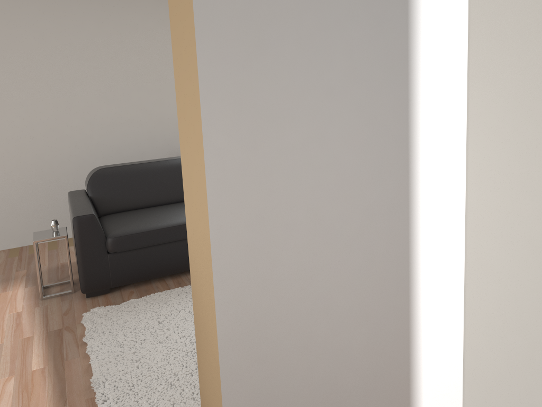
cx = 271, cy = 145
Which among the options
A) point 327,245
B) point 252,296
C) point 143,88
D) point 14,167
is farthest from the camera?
point 143,88

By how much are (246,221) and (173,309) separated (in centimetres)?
218

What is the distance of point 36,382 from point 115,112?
9.60ft

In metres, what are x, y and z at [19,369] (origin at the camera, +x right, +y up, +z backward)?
(-1.44, -1.28, -2.67)

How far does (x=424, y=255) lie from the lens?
161 centimetres

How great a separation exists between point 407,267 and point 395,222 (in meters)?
0.18

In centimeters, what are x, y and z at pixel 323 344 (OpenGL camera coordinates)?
(17, -62, -147)

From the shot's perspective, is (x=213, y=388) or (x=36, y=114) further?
(x=36, y=114)

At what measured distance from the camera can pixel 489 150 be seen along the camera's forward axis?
54 cm

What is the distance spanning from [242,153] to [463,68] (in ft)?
2.78

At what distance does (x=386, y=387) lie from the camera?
1.61m

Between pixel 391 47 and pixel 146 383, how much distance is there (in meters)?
2.11

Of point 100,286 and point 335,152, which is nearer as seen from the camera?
point 335,152

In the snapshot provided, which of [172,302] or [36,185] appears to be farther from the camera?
[36,185]

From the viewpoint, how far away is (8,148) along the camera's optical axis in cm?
455

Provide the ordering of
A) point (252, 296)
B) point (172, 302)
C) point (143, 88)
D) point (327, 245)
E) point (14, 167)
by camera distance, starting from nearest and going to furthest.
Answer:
point (252, 296) → point (327, 245) → point (172, 302) → point (14, 167) → point (143, 88)

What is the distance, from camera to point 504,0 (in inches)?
19.9

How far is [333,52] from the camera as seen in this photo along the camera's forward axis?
4.46 ft

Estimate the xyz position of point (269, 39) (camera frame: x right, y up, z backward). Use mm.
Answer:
(-4, 289, -1267)

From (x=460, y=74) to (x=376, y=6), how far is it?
42 centimetres

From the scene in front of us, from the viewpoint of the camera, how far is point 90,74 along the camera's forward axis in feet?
15.7

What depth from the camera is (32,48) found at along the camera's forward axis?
4.53 meters

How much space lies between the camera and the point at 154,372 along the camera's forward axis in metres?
2.54
